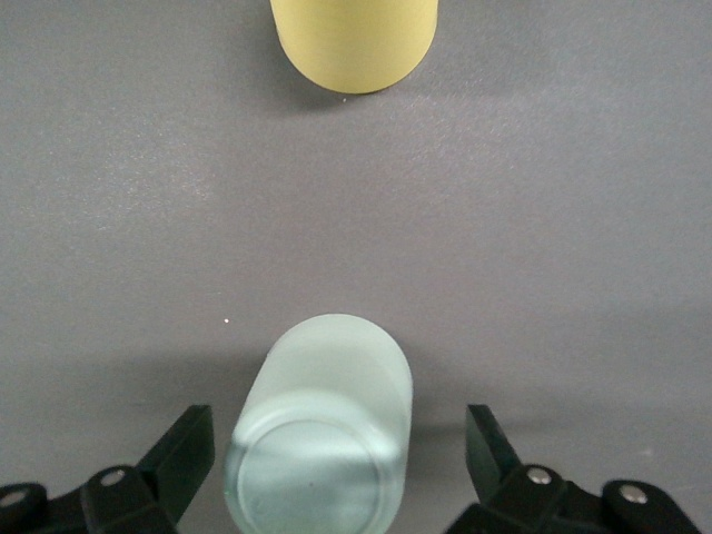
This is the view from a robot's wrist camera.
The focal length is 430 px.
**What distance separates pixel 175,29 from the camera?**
Roughly 205 millimetres.

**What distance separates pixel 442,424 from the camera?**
Roughly 211 millimetres.

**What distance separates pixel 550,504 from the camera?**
Roughly 94 millimetres.

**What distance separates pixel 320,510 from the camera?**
Roughly 121 millimetres.

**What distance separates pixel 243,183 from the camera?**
Roughly 208 millimetres.

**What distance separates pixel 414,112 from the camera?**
Roughly 205 millimetres.

